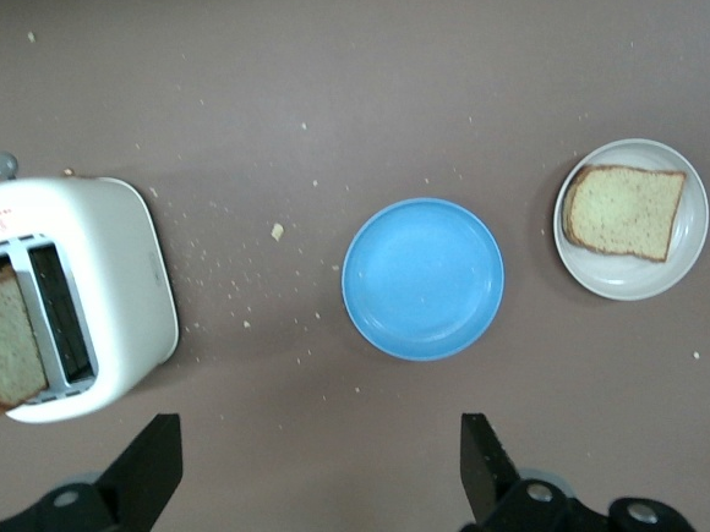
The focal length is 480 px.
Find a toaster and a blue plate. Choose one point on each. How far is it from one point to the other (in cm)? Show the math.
Toaster: at (77, 241), depth ≈ 42.0 cm
Blue plate: at (424, 266), depth ≈ 59.6 cm
Offset in the image plane ≈ 33.6 cm
Depth offset = 59.6 − 42.0 = 17.6 cm
Distance = √(offset in the image plane² + depth offset²) = √(33.6² + 17.6²) = 37.9 cm
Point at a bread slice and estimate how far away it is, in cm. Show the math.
Position in the image: (620, 207)
Edges: (565, 200), (675, 217)
Size in pixels = √((675 − 565)² + (217 − 200)²) = 111 px
True size ≈ 14.3 cm
Depth = focal length × true size ÷ size in pixels = 480 × 14.3 ÷ 111 = 61.8 cm
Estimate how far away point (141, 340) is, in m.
0.473
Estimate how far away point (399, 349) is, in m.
0.597
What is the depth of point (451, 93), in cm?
58.4
